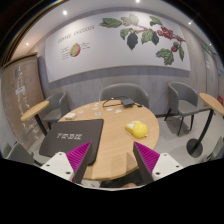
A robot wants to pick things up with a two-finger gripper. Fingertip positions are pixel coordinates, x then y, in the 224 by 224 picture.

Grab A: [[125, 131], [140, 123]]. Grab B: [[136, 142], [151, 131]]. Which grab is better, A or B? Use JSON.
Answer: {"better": "A", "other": "slips"}

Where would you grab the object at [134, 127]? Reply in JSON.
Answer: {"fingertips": [[129, 136], [149, 130]]}

